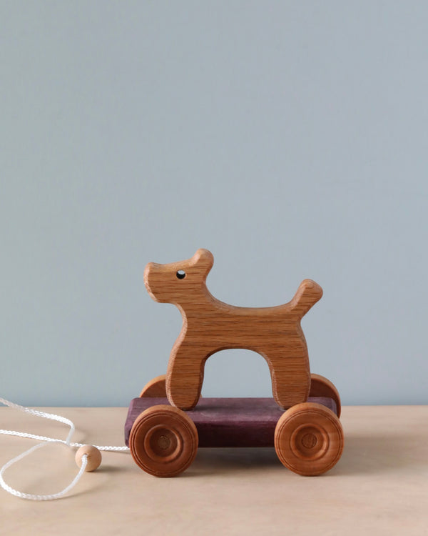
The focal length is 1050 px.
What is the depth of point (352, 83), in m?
0.911
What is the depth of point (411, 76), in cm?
91.1
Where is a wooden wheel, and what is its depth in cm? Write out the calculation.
Pixel: (309, 439)
Endpoints: (306, 402), (312, 475)
Span in the image = sqrt((312 - 306)^2 + (475 - 402)^2) = 73 px
Real span ≈ 5.0 cm
Depth = focal length * real span / span in the image = 1050 * 5.0 / 73 = 71.9 cm
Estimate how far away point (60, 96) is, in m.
0.915
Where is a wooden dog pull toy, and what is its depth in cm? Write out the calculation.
Pixel: (232, 417)
Endpoints: (144, 281), (337, 462)
Span in the image = sqrt((337 - 144)^2 + (462 - 281)^2) = 265 px
Real span ≈ 18.4 cm
Depth = focal length * real span / span in the image = 1050 * 18.4 / 265 = 72.9 cm
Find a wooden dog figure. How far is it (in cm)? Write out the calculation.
Pixel: (230, 331)
Endpoints: (145, 286), (308, 365)
Span in the image = sqrt((308 - 145)^2 + (365 - 286)^2) = 181 px
Real span ≈ 12.6 cm
Depth = focal length * real span / span in the image = 1050 * 12.6 / 181 = 73.1 cm
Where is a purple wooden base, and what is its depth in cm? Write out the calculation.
Pixel: (227, 420)
Endpoints: (126, 419), (336, 412)
Span in the image = sqrt((336 - 126)^2 + (419 - 412)^2) = 210 px
Real span ≈ 14.6 cm
Depth = focal length * real span / span in the image = 1050 * 14.6 / 210 = 73.0 cm
